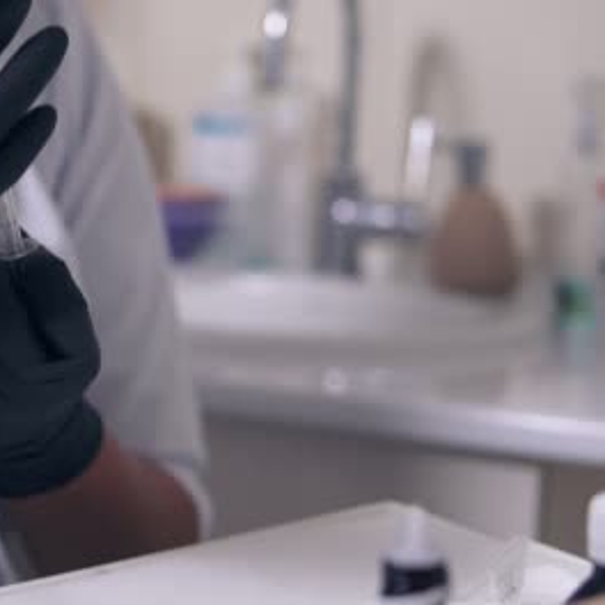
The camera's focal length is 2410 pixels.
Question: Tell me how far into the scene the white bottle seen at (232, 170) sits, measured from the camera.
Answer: 2.38 meters.

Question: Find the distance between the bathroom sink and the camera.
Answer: That's 2.21 meters.

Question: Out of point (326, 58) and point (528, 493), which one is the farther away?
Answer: It's point (326, 58).

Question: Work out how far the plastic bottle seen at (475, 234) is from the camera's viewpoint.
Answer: 2.27 meters or so.

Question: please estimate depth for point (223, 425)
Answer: Depth: 2.09 meters.

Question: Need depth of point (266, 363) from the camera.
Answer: Estimated at 2.10 meters.

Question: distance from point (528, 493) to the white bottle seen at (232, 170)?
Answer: Just about 0.56 meters.

